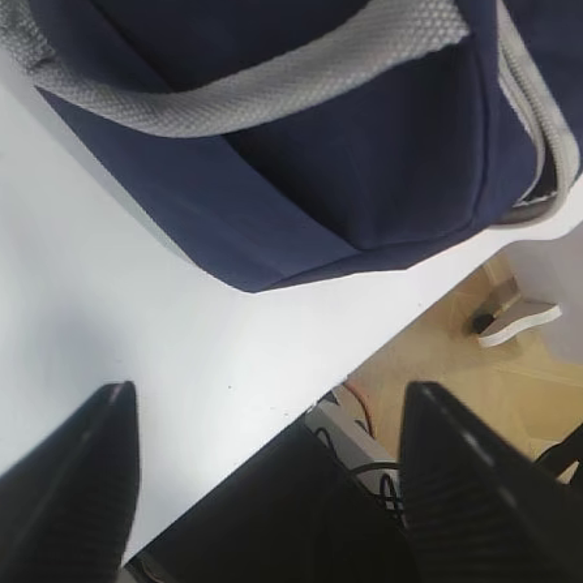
Prompt: Which way in the onboard image, up or down, gets the tool pointing at the woven grey handle?
Response: up

Prompt: Where does the woven grey handle sit, left or right, with respect to the gripper?
Response: right

Prompt: Along the approach axis only, how far from the fingertips to the woven grey handle? Measure in centimeters. No need to be exact. Don't use digits.
Response: five centimetres

